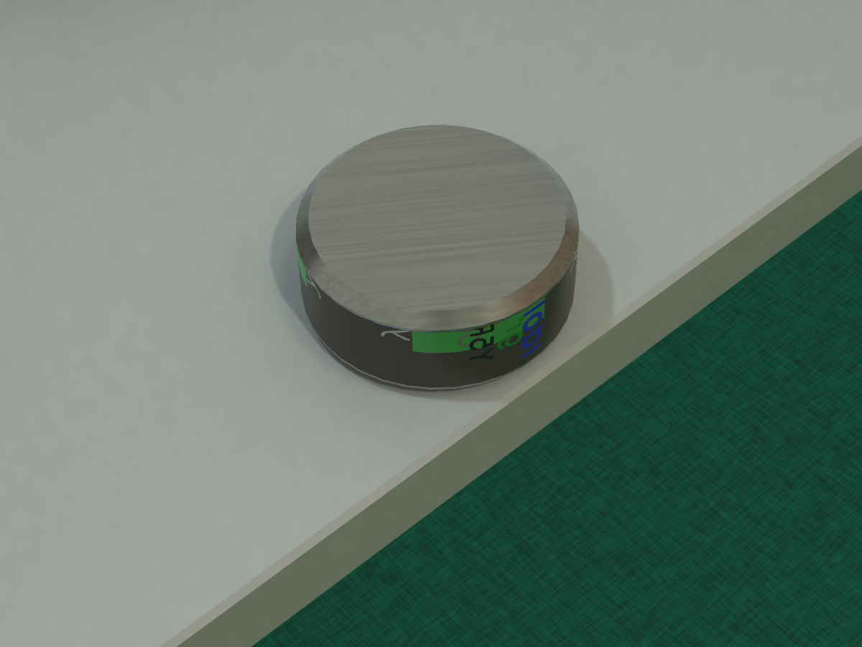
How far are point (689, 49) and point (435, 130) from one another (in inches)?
4.90

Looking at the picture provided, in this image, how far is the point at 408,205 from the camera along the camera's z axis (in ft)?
1.696

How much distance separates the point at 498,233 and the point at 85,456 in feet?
0.449

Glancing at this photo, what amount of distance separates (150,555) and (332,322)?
0.086 m

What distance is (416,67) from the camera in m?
0.610

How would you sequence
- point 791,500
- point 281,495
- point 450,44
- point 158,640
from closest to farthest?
point 158,640
point 281,495
point 450,44
point 791,500

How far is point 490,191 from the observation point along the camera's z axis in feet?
1.708

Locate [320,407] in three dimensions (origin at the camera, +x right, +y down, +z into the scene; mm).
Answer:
(-33, 25, 512)

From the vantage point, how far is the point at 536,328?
1.665ft

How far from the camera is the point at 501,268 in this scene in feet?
1.641

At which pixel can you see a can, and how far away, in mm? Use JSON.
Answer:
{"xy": [437, 256], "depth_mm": 504}

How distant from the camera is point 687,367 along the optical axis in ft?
4.713

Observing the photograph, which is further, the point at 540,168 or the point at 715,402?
the point at 715,402

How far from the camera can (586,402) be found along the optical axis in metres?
1.414

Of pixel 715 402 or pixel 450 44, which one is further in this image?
pixel 715 402

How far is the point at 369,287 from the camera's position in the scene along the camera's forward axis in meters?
0.496

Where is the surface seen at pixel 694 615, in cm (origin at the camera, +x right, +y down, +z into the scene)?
(19.6, 21.6, 128.3)

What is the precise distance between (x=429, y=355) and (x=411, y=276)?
0.023 metres
